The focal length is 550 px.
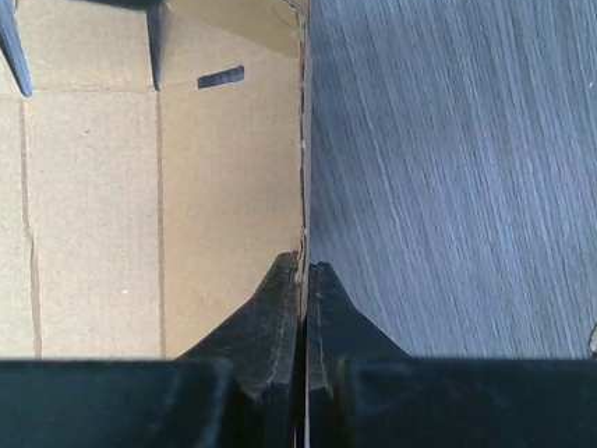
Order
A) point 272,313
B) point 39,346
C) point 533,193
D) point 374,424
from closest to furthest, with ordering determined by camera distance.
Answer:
point 374,424 → point 272,313 → point 39,346 → point 533,193

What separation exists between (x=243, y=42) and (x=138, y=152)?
0.198ft

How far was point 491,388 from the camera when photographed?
3.4 centimetres

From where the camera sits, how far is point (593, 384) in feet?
0.11

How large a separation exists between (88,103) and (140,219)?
0.05m

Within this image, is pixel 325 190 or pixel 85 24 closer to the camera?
pixel 85 24

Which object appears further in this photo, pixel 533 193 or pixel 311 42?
pixel 533 193

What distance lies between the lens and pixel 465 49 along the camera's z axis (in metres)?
0.23

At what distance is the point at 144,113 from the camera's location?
0.697 ft

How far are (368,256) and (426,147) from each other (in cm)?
5.3

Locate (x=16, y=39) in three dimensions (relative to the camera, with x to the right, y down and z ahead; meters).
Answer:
(-0.105, -0.068, 0.201)

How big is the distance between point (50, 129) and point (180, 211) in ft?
0.19

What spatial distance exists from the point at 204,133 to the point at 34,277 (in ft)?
0.29

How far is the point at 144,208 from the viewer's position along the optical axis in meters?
0.22

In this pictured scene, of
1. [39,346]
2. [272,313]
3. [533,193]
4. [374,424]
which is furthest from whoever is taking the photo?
[533,193]

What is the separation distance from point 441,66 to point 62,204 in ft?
0.54

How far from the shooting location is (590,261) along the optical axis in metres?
0.25

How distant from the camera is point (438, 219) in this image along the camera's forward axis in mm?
239

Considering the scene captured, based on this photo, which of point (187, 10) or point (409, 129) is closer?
point (187, 10)

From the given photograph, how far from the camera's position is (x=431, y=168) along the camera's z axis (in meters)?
0.23

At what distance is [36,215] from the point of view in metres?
0.21

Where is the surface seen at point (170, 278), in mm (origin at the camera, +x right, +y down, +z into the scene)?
(-52, 22, 224)

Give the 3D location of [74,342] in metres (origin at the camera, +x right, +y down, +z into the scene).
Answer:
(-0.091, 0.048, 0.224)
